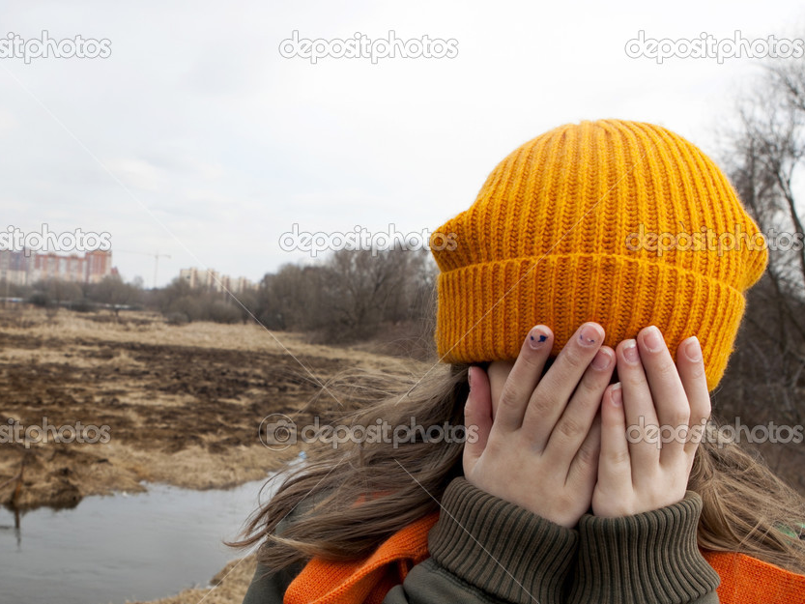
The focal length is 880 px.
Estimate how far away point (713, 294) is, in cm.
60.5
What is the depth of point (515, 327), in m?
0.61
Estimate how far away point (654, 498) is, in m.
0.57
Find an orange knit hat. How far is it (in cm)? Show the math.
Pixel: (597, 244)
Edge pixels: (440, 266), (757, 227)
Apparent span = sqrt((757 - 440)^2 + (266 - 227)^2) = 319 px
Real span: about 22.0 cm
Distance = focal length * real span / apparent span = 880 * 22.0 / 319 = 60.7 cm
